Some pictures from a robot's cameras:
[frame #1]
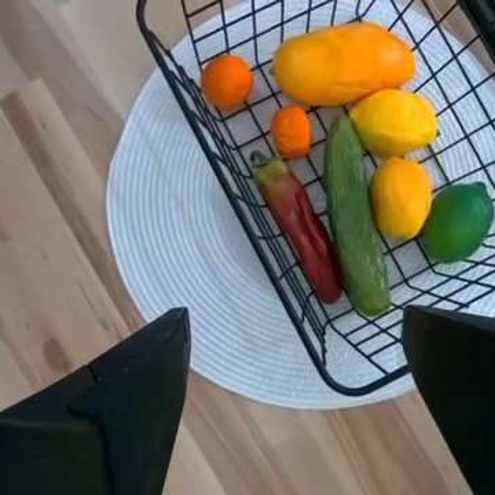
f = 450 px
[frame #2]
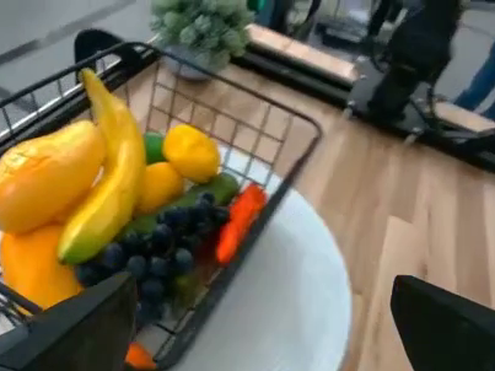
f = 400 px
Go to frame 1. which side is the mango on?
right
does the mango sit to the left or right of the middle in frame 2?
left
